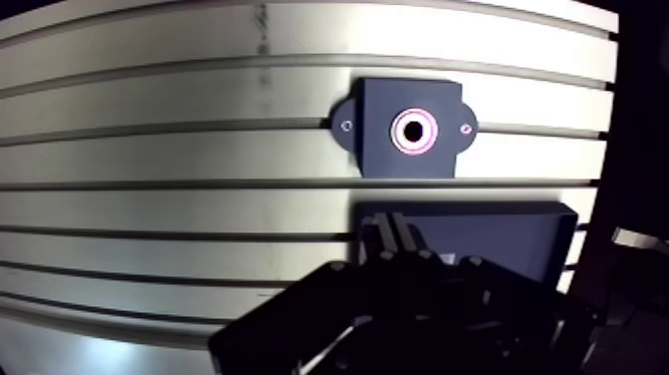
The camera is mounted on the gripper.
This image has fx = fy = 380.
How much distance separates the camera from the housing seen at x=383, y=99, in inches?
approximately 10.5 in
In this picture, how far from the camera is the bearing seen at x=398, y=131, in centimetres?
approximately 27.3 cm
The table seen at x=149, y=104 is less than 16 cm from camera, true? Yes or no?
no
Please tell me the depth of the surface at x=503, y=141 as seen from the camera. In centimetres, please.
approximately 30.3 cm
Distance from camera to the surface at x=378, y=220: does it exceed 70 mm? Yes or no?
yes
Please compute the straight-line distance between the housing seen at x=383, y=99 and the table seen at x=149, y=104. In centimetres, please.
approximately 18.7 cm
